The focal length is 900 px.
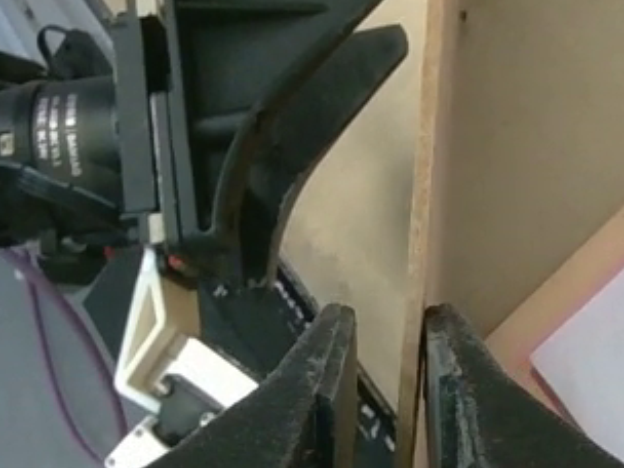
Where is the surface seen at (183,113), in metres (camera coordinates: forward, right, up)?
(0.276, -0.038, 0.036)

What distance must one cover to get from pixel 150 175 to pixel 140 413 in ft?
1.003

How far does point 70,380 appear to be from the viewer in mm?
598

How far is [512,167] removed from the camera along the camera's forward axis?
40.5 cm

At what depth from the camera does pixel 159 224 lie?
0.279 metres

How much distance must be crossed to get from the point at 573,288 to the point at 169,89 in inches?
7.45

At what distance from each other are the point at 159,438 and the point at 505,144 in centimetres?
20.8

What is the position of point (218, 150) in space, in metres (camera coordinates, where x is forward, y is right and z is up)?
(0.280, -0.028, 0.026)

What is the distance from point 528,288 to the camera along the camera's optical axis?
0.393m

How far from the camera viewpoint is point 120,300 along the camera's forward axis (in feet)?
1.865

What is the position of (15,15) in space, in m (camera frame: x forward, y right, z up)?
(0.686, -0.219, 0.163)

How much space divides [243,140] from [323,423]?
187 millimetres

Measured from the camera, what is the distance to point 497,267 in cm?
40.5

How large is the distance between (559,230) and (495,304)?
0.149ft

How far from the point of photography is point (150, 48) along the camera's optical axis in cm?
29.3

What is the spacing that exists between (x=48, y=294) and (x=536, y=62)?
37.5 centimetres

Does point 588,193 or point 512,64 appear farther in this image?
point 512,64

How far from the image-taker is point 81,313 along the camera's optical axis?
1.965ft

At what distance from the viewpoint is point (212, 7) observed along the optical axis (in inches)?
11.21
